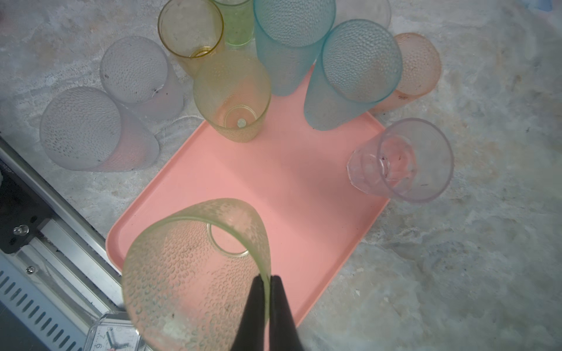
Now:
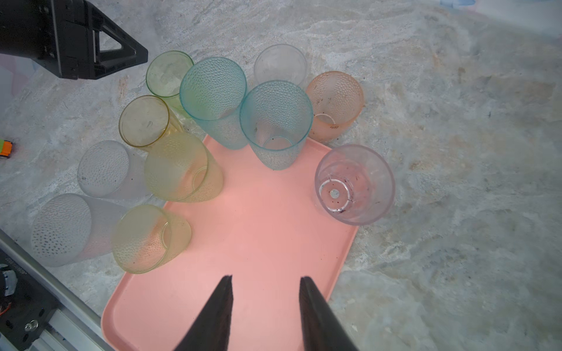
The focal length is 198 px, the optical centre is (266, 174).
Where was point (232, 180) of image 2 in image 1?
[268, 128]
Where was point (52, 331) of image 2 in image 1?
[44, 240]
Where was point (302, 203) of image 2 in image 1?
[335, 169]
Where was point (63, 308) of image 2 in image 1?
[58, 219]
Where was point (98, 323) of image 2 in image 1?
[100, 240]
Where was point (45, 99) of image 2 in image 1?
out of view
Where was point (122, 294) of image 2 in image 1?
[130, 218]
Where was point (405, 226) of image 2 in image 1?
[424, 214]
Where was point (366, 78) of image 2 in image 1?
hidden
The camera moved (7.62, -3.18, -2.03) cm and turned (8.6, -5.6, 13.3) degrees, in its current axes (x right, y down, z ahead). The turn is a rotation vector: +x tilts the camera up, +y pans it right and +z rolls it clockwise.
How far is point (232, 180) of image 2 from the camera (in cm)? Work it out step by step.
Same point in image 1: (268, 128)
Lens distortion: small
Without the rotation = (268, 128) rotated by (-8.6, 5.6, -13.3) degrees = (280, 157)
Disparity in x = 280 - 232 = 48 px
Pixels from centre = 280 - 266 = 14 px
Depth = (focal length × move right - pixels from centre × move ahead) / disparity = (198 × 7.62 - 14 × (-2.03)) / 48 = (1508.76 - (-28.42)) / 48 = 1537.18 / 48 = 32.0 cm
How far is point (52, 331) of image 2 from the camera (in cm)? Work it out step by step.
Same point in image 1: (44, 240)
Lens distortion: small, but non-square pixels can throw off triangulation
Depth ≈ 30.0 cm
